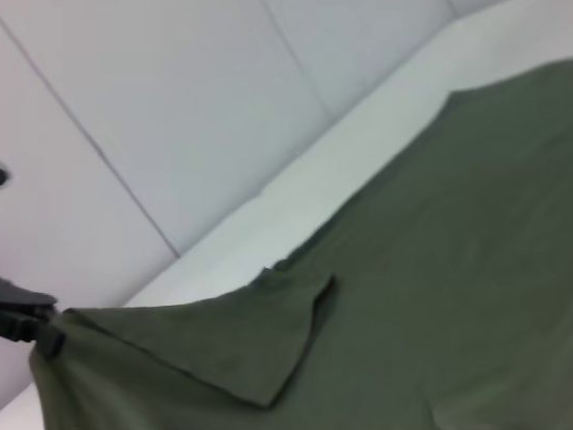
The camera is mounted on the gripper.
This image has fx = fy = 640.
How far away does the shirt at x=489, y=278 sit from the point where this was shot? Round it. 18 inches
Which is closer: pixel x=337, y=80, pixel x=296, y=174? Pixel x=296, y=174
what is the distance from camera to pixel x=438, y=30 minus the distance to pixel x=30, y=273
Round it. 16 inches
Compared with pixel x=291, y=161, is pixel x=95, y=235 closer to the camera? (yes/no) Yes
